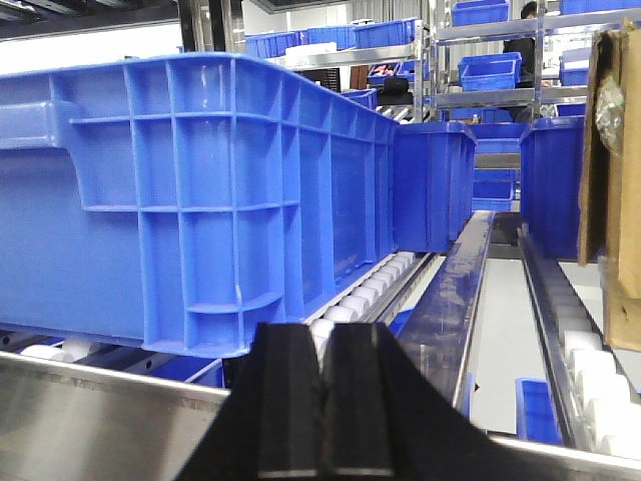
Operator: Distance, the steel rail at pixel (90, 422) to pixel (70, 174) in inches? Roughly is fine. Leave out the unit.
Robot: 6
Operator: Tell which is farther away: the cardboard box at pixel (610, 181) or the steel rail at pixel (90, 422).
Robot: cardboard box
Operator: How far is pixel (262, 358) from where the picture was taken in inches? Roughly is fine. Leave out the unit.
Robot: 4
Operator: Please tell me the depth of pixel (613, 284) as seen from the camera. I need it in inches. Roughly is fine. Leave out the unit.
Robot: 12
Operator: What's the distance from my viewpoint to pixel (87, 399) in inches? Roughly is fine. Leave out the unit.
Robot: 9
